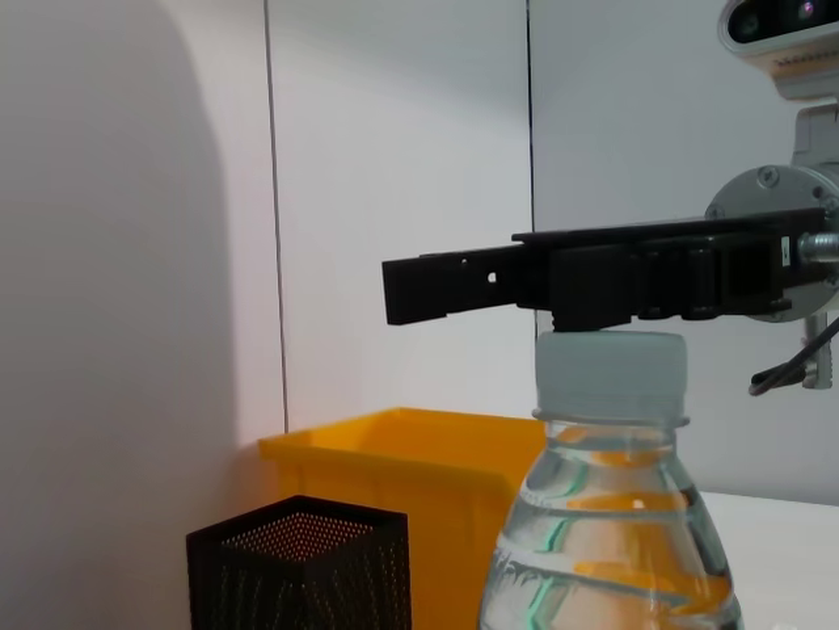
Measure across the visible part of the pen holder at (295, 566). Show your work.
Actual span ≈ 9.7 cm
Opposite edges: (188, 563), (408, 563)
Span in pixels = 408 − 188 = 220 px
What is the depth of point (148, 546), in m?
0.455
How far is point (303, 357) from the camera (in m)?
0.560
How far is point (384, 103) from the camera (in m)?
0.639
